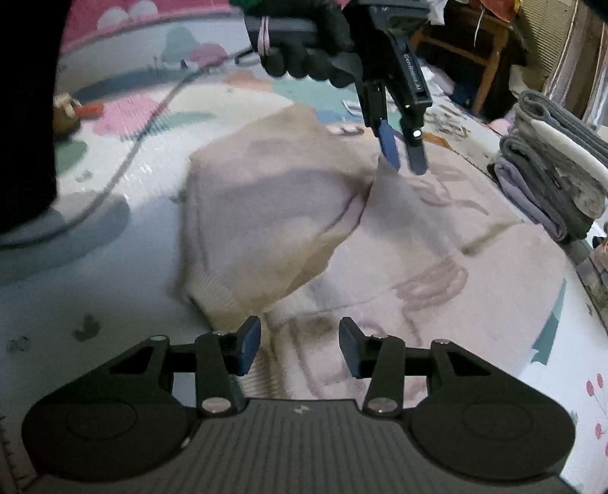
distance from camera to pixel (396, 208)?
Approx. 0.276 m.
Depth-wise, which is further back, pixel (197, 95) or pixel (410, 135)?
Pixel (197, 95).
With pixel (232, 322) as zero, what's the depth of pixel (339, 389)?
Approx. -0.024 m.
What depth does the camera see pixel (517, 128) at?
Approx. 0.369 m.
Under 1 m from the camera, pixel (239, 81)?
Yes.
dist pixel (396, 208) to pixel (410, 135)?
Approx. 0.082 m.
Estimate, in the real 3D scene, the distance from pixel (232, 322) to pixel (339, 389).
Approx. 0.083 m.
